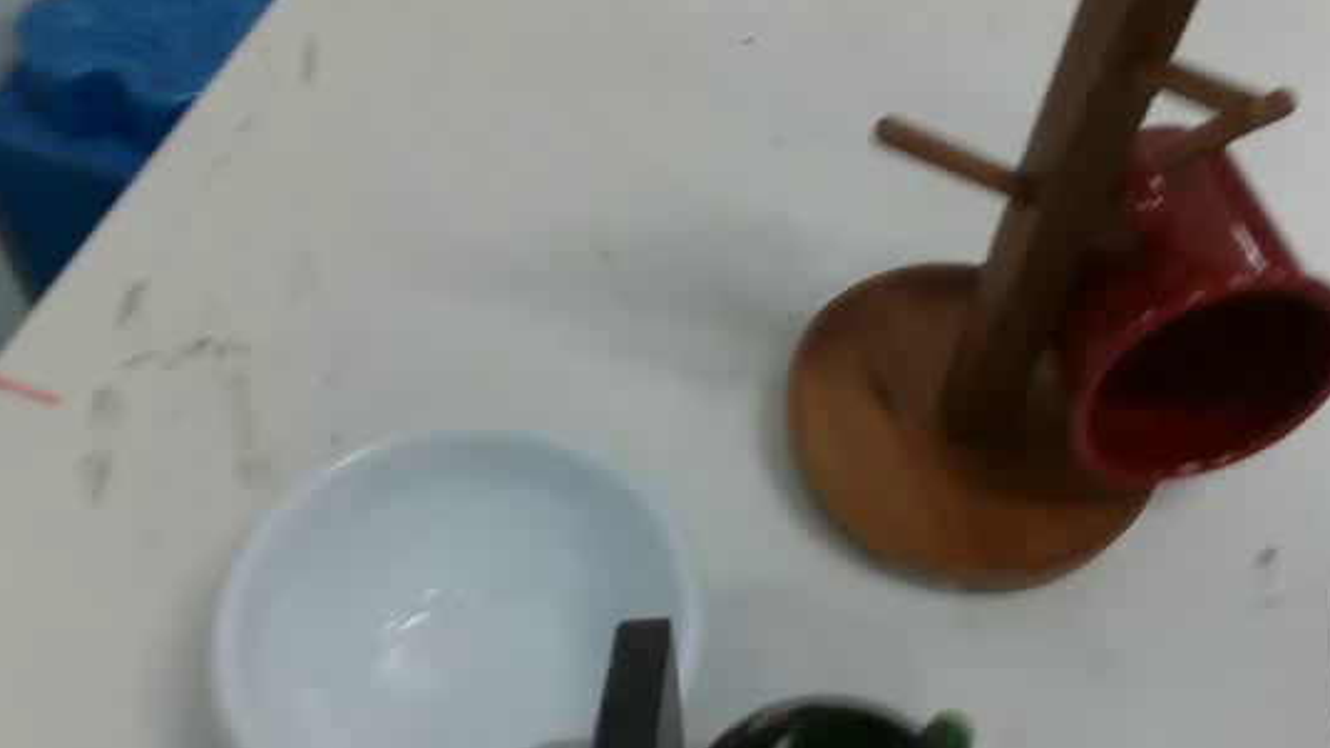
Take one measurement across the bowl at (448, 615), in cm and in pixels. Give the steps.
Real size ≈ 15.8 cm
Edges: (231, 744), (633, 495)
Apparent size = √((633 - 231)² + (744 - 495)²) = 473 px
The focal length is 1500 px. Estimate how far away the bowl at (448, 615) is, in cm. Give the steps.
Depth = focal length · real size / apparent size = 1500 · 15.8 / 473 = 50.1 cm
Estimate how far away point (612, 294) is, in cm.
61.9
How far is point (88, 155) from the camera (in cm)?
85.2
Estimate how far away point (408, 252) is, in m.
0.622
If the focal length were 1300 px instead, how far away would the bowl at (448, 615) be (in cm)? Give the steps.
Depth = focal length · real size / apparent size = 1300 · 15.8 / 473 = 43.4 cm
